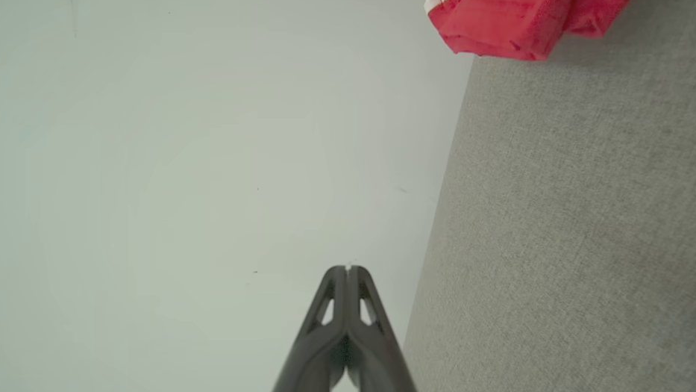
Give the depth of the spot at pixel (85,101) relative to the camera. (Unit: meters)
About 0.59 m.
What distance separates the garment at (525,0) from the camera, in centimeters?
Around 16 cm.
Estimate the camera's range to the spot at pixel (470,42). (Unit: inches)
Looks like 8 in.
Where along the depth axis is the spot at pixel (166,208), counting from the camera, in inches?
Depth: 25 in.
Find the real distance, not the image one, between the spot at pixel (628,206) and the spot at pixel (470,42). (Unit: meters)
About 0.11 m, straight-line.
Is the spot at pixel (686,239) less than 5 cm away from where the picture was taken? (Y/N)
N
